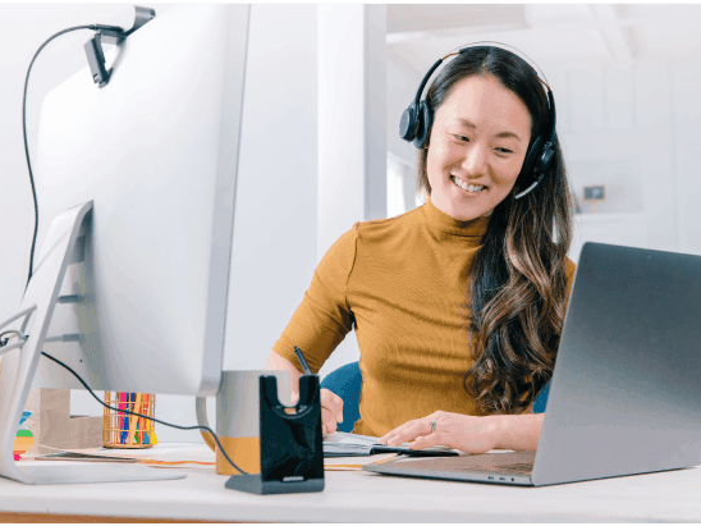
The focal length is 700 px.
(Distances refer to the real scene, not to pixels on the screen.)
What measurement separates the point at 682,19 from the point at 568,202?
3.68 meters

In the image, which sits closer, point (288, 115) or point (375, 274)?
point (375, 274)

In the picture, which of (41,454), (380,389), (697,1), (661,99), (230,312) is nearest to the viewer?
(41,454)

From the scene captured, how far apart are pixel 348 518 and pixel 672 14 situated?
4.61 metres

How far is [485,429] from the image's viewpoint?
90 cm

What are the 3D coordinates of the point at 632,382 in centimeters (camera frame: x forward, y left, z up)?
(68, -27, -11)

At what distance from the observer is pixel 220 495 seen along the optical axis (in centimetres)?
59

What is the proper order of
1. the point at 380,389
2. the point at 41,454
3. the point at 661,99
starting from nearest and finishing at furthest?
the point at 41,454, the point at 380,389, the point at 661,99

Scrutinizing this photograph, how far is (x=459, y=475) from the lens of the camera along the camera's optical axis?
68cm

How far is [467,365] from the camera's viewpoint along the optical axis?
133 centimetres

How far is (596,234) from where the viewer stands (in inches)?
198

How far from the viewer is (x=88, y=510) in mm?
566

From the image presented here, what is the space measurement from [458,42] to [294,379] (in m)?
4.07

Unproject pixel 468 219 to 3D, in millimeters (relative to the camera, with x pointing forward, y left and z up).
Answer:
(1411, -238, 87)

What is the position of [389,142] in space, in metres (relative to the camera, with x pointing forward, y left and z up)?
(4.54, -0.25, 0.78)

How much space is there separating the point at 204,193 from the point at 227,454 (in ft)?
0.91

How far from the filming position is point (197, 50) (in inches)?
26.6

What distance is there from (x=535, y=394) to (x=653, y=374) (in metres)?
0.65

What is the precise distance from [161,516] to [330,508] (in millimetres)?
136

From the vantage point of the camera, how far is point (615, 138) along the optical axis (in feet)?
16.5

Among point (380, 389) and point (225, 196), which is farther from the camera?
point (380, 389)

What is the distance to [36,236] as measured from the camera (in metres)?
0.89

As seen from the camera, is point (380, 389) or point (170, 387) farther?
point (380, 389)
